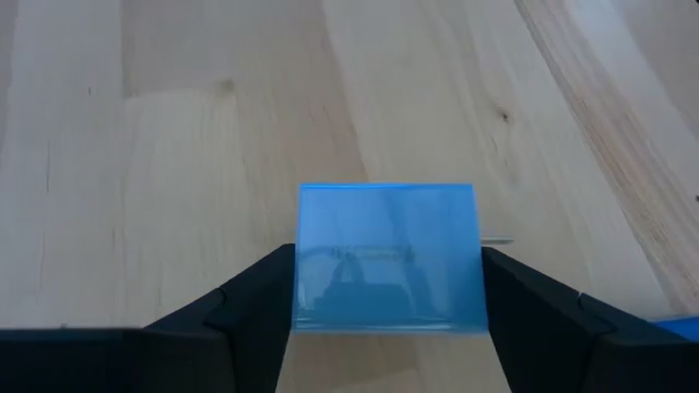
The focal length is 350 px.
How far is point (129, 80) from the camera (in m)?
0.154
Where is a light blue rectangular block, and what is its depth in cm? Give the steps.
Location: (389, 269)
Edge pixels: (296, 258), (480, 258)
Size in pixels = 480 − 296 = 184 px
Physical size ≈ 5.2 cm
Distance = focal length × physical size / size in pixels = 350 × 5.2 / 184 = 9.9 cm
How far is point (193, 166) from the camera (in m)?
0.141
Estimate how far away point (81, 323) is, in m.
0.120
